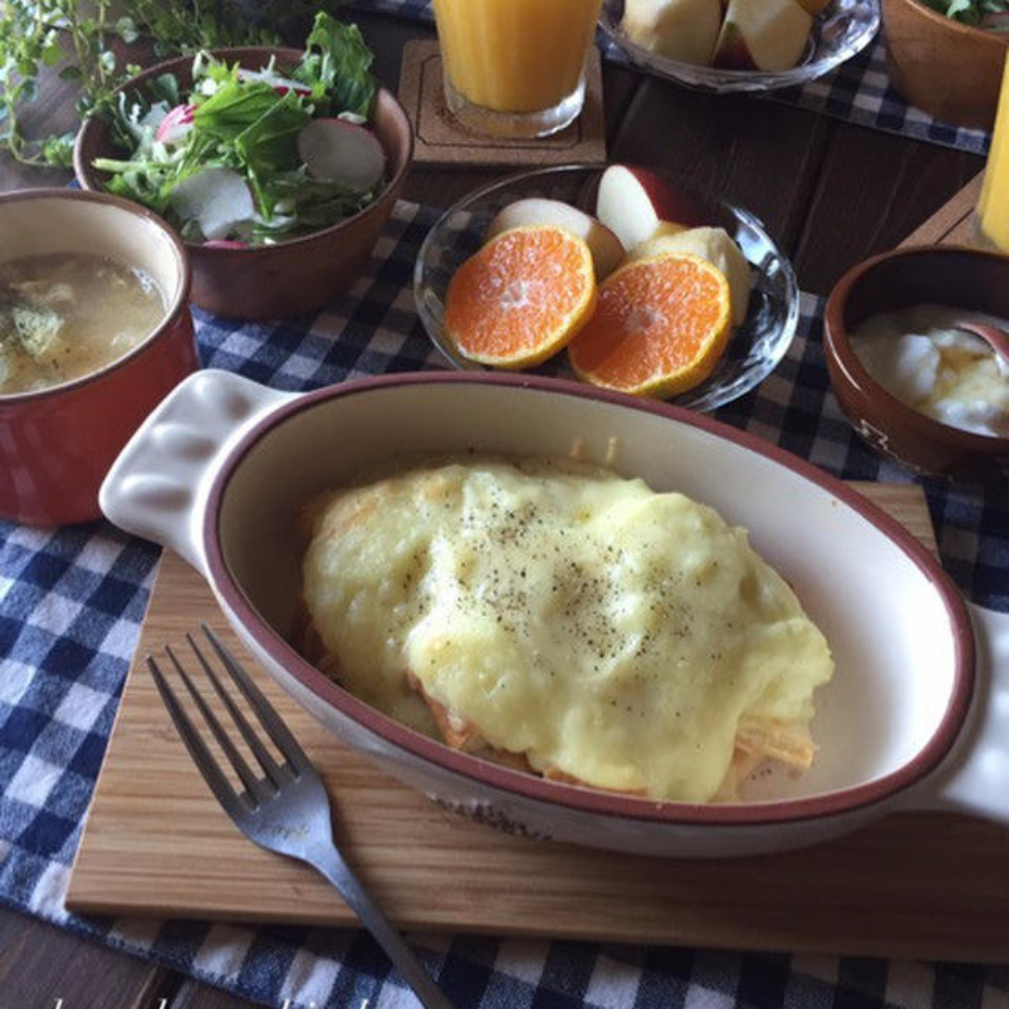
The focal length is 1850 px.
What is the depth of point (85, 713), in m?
0.563
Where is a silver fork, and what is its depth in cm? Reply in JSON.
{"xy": [279, 795], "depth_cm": 53.2}
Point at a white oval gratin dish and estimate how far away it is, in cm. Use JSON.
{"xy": [789, 510], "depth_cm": 54.5}
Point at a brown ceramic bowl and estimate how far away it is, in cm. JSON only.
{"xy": [286, 259], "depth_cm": 65.6}
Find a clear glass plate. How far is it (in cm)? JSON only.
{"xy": [580, 191], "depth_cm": 71.6}
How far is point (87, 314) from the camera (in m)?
0.623
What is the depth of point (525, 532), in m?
0.535
